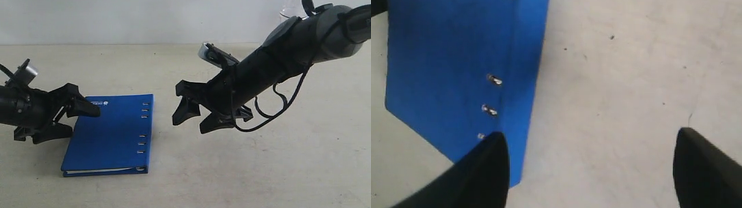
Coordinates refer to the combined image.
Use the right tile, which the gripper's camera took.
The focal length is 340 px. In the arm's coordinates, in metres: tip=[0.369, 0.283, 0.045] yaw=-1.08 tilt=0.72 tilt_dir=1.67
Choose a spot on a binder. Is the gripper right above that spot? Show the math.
Binder: at (454, 17)
Spot straight below the gripper: (655, 129)
Gap right in the image ≈ -0.131 m
Gap up in the image ≈ 0.053 m
Image right, in the arm's axes = (cos(yaw), sin(yaw)) = (cos(-1.08), sin(-1.08)) = (0.471, -0.882)
Image up, in the arm's axes = (-sin(yaw), cos(yaw)) = (0.882, 0.471)
Move = gap right × image right + gap up × image up = -0.131 × (0.471, -0.882) + 0.053 × (0.882, 0.471) = (-0.015, 0.141) m
New position = tip + move = (0.369, 0.283) + (-0.015, 0.141) = (0.354, 0.424) m
Distance to move = √((-0.015)² + 0.141²) = 0.142 m
Lined up (within 0.02 m)? 0.142 ≥ 0.02, so no
